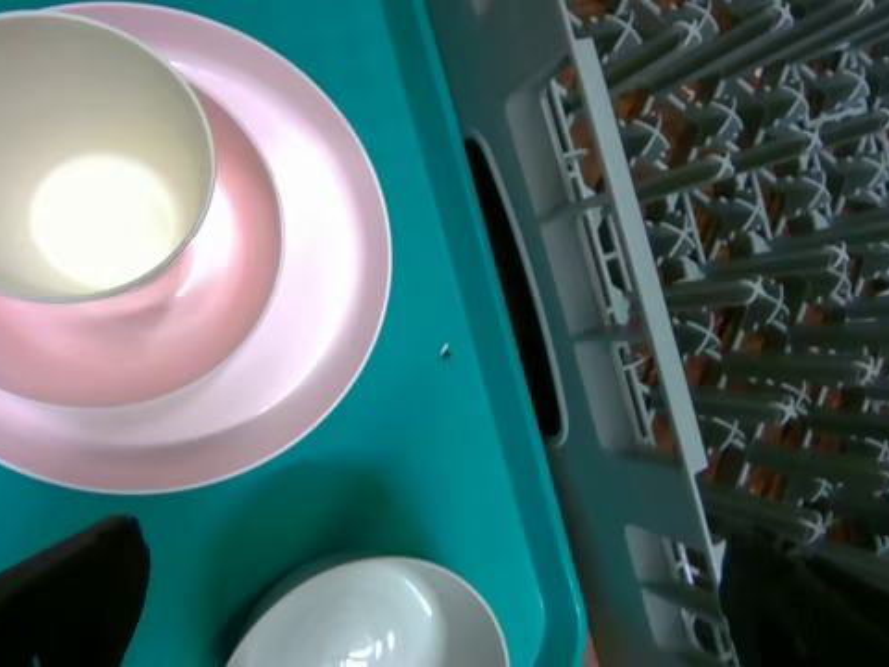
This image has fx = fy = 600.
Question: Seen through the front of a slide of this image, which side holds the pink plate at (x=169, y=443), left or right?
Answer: left

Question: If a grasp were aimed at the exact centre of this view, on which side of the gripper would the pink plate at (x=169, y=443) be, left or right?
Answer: left

